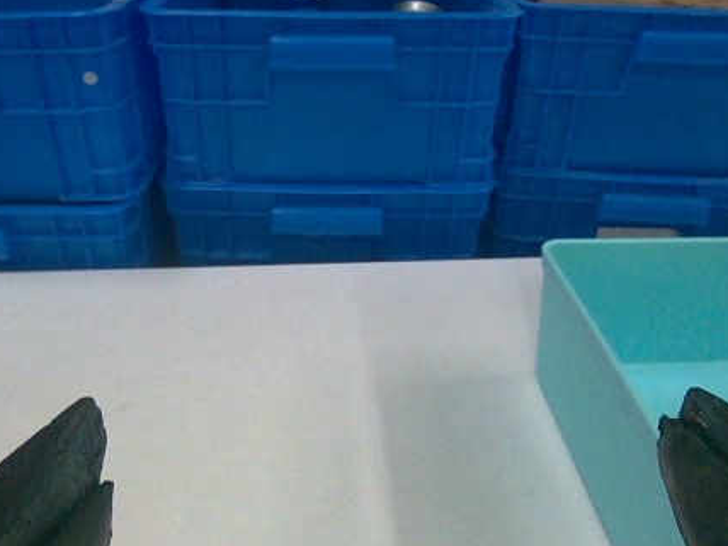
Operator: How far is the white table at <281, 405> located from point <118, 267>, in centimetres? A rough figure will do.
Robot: 24cm
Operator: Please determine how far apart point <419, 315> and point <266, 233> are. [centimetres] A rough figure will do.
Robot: 18cm
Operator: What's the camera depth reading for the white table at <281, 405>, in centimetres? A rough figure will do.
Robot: 46cm
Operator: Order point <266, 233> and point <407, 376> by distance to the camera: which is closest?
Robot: point <407, 376>
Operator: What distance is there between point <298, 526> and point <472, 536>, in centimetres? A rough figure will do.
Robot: 9cm
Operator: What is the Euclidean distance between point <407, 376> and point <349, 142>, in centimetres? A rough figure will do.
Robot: 23cm
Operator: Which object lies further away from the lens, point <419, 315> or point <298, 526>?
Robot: point <419, 315>
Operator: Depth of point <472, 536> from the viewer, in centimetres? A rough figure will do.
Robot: 38cm
